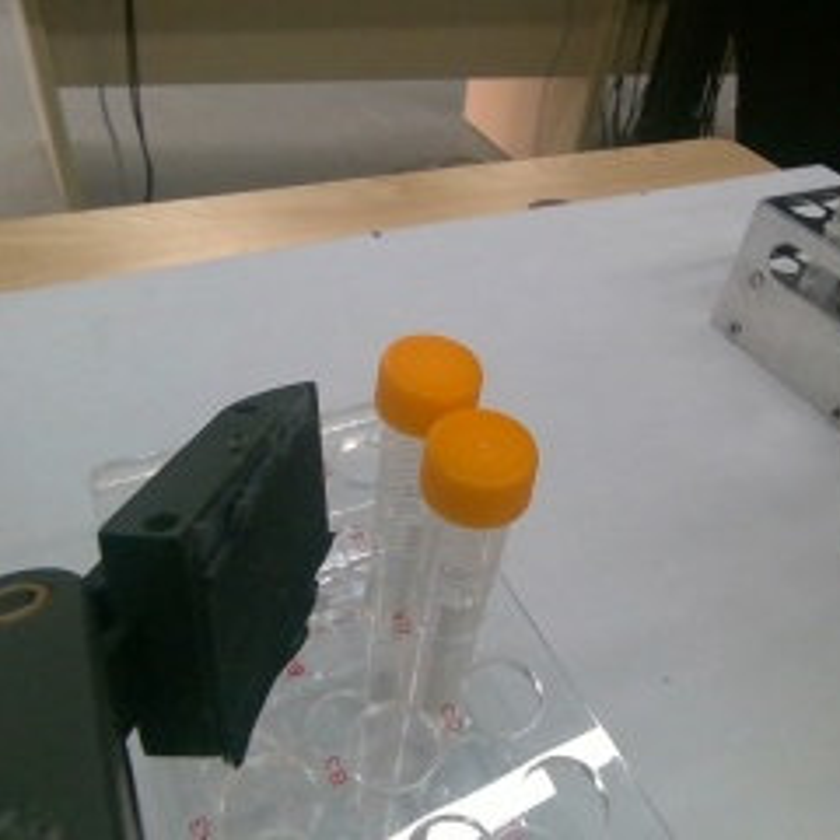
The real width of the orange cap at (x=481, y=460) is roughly 20mm.
